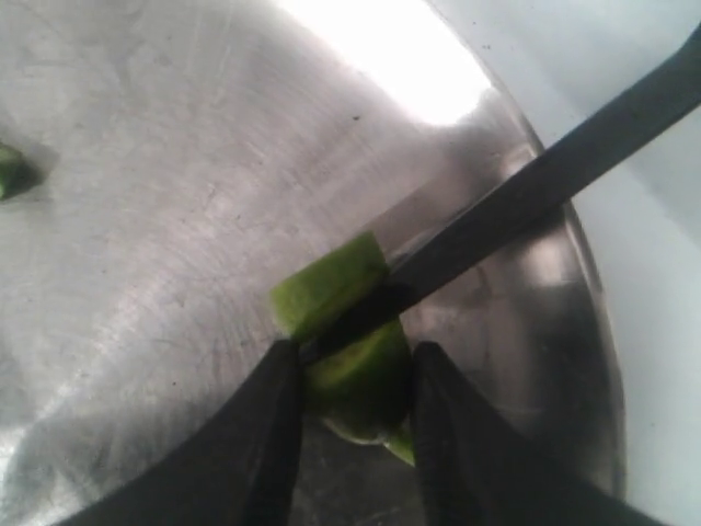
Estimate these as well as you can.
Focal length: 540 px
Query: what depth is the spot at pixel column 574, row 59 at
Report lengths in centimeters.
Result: It's 14.4 centimeters away.
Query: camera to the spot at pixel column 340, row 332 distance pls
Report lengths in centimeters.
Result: Somewhere near 11.5 centimeters.
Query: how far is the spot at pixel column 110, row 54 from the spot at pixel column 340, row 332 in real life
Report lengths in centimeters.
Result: About 8.1 centimeters apart.
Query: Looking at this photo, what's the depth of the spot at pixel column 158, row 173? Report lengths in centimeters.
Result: About 12.0 centimeters from the camera.
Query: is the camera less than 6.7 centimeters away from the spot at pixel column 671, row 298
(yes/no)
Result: No.
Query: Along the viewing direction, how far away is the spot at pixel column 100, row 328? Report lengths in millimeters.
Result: Approximately 112 millimeters.
